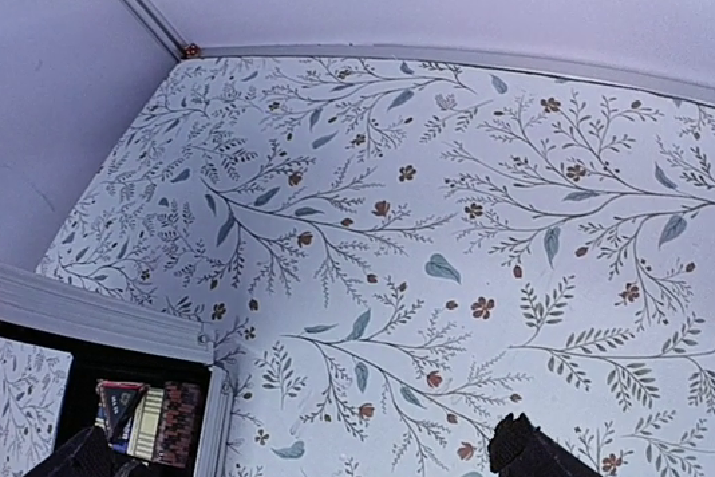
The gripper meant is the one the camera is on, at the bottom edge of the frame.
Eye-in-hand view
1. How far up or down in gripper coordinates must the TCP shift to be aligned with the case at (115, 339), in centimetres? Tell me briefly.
Go 9.2 cm down.
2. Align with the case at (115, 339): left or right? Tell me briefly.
Left, I think.
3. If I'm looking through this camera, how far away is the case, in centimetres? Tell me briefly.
Approximately 26.6 cm.
